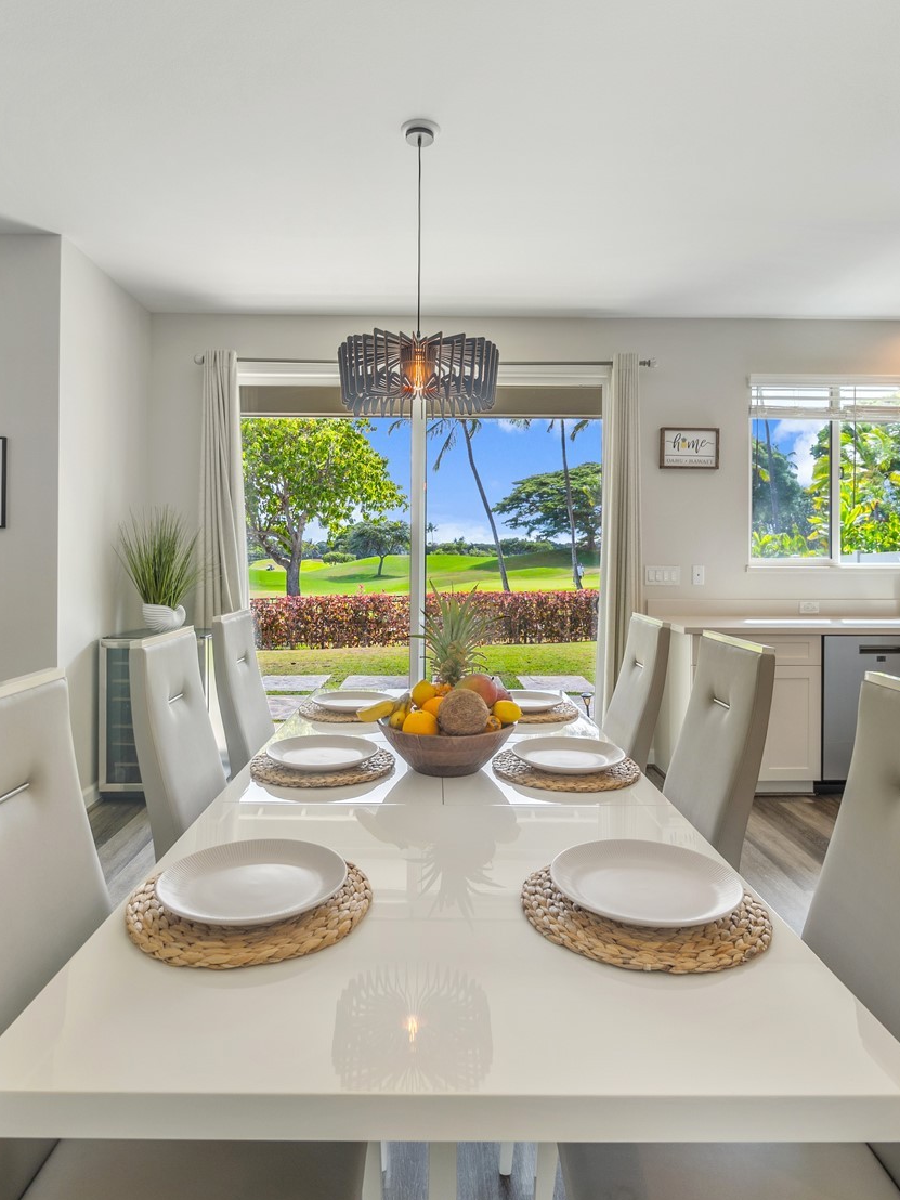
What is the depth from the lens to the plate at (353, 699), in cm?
227.3
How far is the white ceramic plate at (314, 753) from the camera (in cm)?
182.3
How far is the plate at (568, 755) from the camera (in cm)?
168.7
